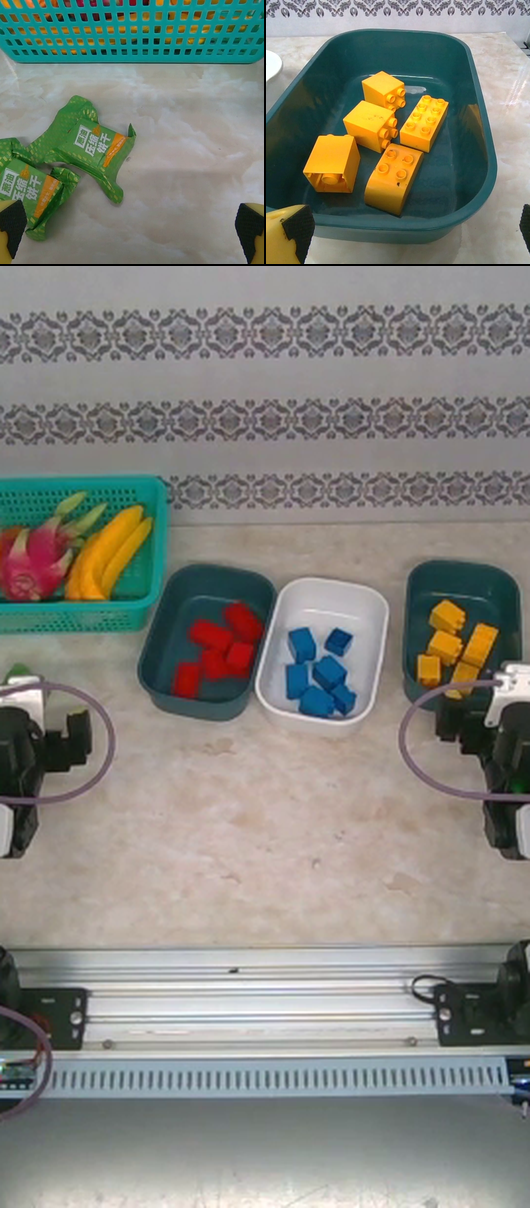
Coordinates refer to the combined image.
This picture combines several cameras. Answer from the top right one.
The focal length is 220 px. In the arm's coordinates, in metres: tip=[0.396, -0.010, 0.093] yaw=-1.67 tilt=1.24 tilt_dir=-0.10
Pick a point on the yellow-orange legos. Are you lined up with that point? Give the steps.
Yellow-orange legos: pixel (424, 122)
Where the gripper would land if lowered straight down: (418, 232)
Gap right in the picture ≈ 0.008 m
Gap up in the picture ≈ 0.125 m
Picture right, in the arm's axes = (cos(yaw), sin(yaw)) = (cos(-1.67), sin(-1.67)) = (-0.099, -0.995)
Picture up, in the arm's axes = (-sin(yaw), cos(yaw)) = (0.995, -0.099)
Move = gap right × picture right + gap up × picture up = 0.008 × (-0.099, -0.995) + 0.125 × (0.995, -0.099) = (0.124, -0.020) m
Goal = tip + move = (0.396, -0.010) + (0.124, -0.020) = (0.520, -0.030) m
Distance to move = √(0.124² + (-0.020)²) = 0.126 m
Lined up (within 0.02 m)? 0.126 ≥ 0.02, so no
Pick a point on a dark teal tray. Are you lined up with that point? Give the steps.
Dark teal tray: pixel (479, 148)
Where the gripper would land if lowered straight down: (418, 232)
Gap right in the picture ≈ 0.044 m
Gap up in the picture ≈ 0.063 m
Picture right, in the arm's axes = (cos(yaw), sin(yaw)) = (cos(-1.67), sin(-1.67)) = (-0.099, -0.995)
Picture up, in the arm's axes = (-sin(yaw), cos(yaw)) = (0.995, -0.099)
Move = gap right × picture right + gap up × picture up = 0.044 × (-0.099, -0.995) + 0.063 × (0.995, -0.099) = (0.058, -0.050) m
Goal = tip + move = (0.396, -0.010) + (0.058, -0.050) = (0.454, -0.060) m
Distance to move = √(0.058² + (-0.050)²) = 0.077 m
Lined up (within 0.02 m)? 0.077 ≥ 0.02, so no
